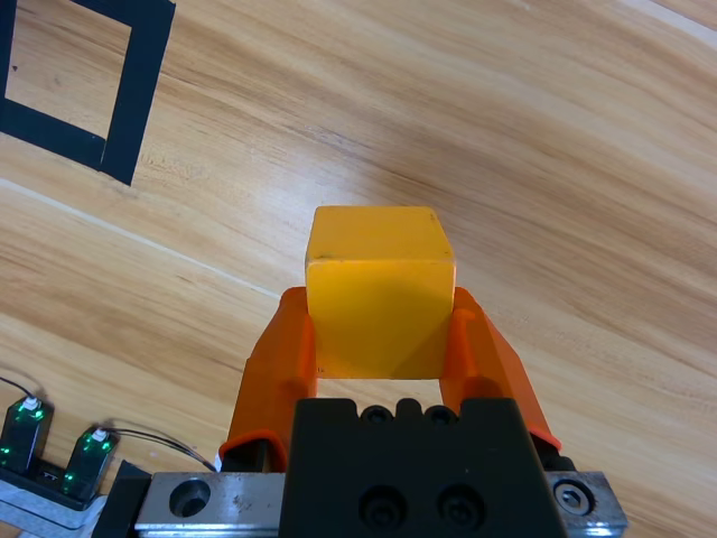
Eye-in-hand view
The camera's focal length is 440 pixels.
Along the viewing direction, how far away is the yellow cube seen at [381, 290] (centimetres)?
It's about 12.2 centimetres away.

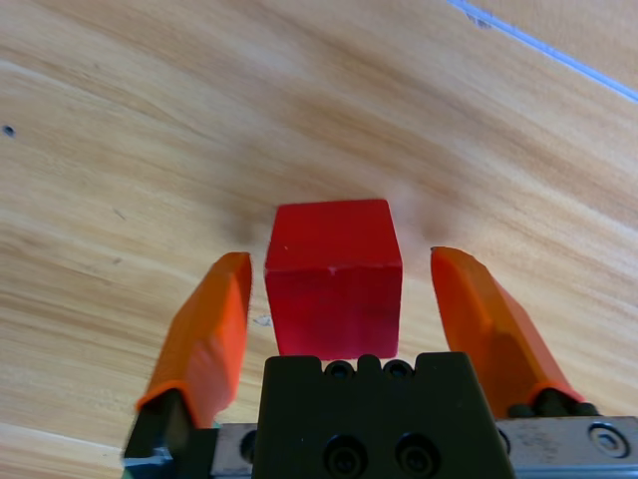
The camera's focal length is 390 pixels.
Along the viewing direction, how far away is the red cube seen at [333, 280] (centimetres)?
It's about 10.9 centimetres away.

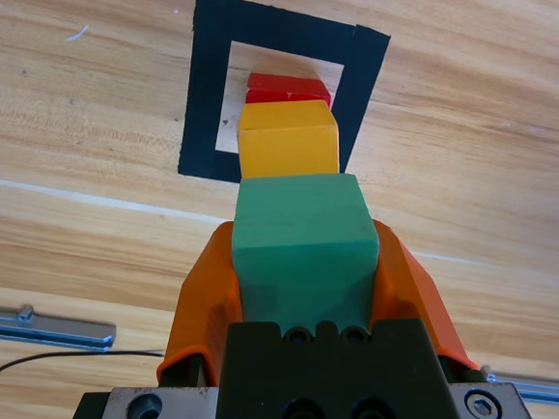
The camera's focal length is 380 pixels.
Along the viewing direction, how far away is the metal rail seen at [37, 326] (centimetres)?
It's about 28.1 centimetres away.

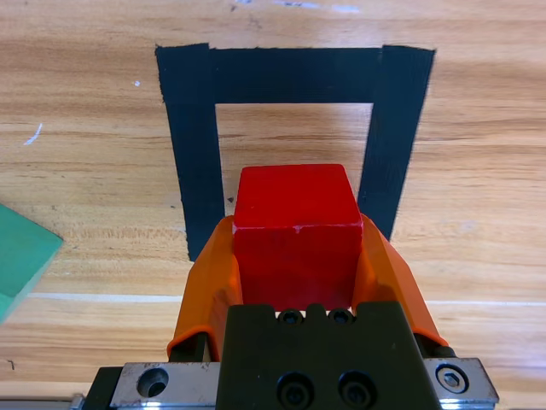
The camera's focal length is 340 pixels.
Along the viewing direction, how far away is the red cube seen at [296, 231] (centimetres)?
It's about 10.5 centimetres away.

